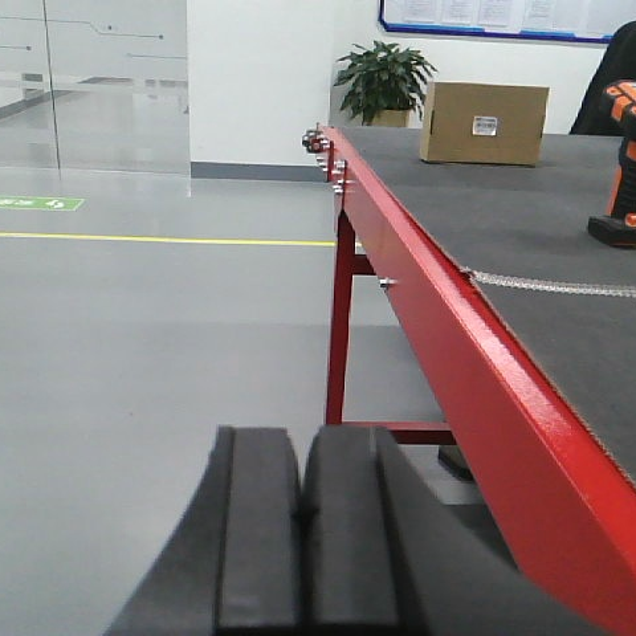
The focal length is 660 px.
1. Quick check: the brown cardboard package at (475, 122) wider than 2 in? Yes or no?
Yes.
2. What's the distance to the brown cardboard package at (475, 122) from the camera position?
1.102 m.
